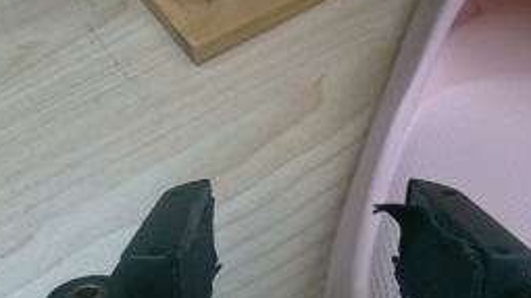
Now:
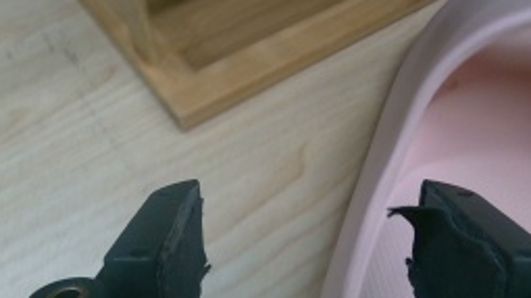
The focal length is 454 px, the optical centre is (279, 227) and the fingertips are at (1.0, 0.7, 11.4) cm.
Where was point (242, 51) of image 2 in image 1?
out of view
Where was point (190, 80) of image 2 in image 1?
[204, 11]
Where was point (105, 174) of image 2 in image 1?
[118, 106]
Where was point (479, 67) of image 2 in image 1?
out of view
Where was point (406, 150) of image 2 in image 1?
[424, 84]
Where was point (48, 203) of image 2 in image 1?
[61, 134]
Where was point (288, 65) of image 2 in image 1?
out of view
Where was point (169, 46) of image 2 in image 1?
out of view
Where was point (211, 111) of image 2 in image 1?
[226, 43]
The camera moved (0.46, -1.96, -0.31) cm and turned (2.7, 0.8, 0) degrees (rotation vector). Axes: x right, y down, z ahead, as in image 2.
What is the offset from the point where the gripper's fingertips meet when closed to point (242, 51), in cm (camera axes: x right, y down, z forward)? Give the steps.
Match in image 1: out of view, so can't triangulate
Depth by eye ≈ 22.0 cm
Right of the camera = (x - centre x) * depth / focal length = (242 - 279) * 22.0 / 454 = -1.8 cm
Down from the camera = (y - centre y) * depth / focal length = (51 - 227) * 22.0 / 454 = -8.5 cm
Offset = (right, down, depth) - fingertips = (-1.8, -8.5, 22.0) - (1.0, 0.7, 11.4) = (-2.8, -9.2, 10.6) cm
Would the fingertips close on that exact spot? no
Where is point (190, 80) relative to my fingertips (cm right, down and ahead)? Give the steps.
Match in image 1: (204, 11)
Lens distortion: small
Without the rotation = (204, 11) rotated by (-2.7, -0.8, 0) degrees = (199, 36)
Parallax in y = 36 - 80 = -44 px
Pixels from centre = 36 - 227 = -191 px
Depth = (focal length * move down - pixels from centre * move ahead) / parallax = (454 * (-1.96) - (-191) * (-0.31)) / (-44) = (-889.84 - 59.21) / (-44) = -949.05 / (-44) = 21.6 cm
Right of the camera = (x - centre x) * depth / focal length = (190 - 279) * 21.6 / 454 = -4.2 cm
Down from the camera = (y - centre y) * depth / focal length = (80 - 227) * 21.6 / 454 = -7.0 cm
Offset = (right, down, depth) - fingertips = (-4.2, -7.0, 21.6) - (1.0, 0.7, 11.4) = (-5.2, -7.7, 10.2) cm
Would the fingertips close on that exact spot? no
